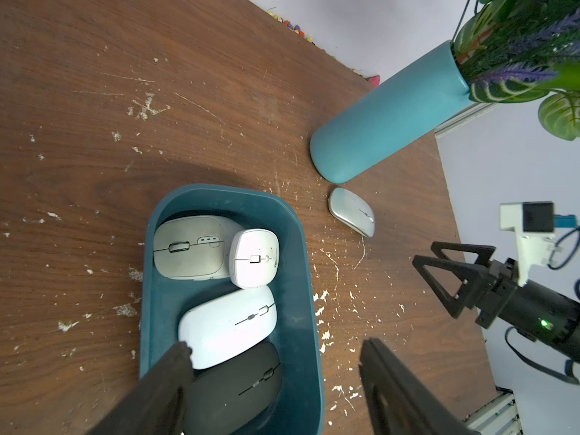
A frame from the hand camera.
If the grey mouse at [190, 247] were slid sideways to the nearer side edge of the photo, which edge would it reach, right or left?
left
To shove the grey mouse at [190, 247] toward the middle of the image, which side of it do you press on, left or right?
left
